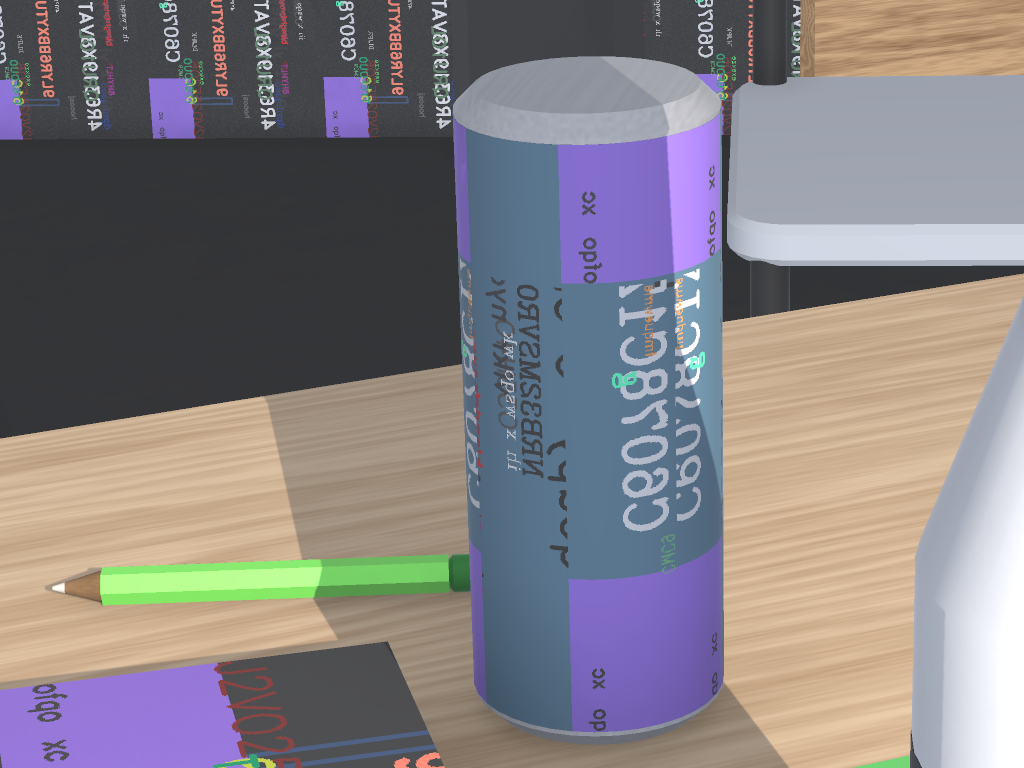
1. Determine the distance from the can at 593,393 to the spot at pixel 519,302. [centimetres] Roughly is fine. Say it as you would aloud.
Two centimetres.
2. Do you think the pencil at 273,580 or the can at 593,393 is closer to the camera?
The can.
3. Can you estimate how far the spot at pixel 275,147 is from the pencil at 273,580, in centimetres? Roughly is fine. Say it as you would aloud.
Three hundred thirty centimetres.
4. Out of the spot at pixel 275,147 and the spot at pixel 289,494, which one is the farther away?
The spot at pixel 275,147.
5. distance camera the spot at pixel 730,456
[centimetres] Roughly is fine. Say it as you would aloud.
Seventy-four centimetres.
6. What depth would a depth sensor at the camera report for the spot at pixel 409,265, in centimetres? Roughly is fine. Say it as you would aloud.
Three hundred forty-two centimetres.
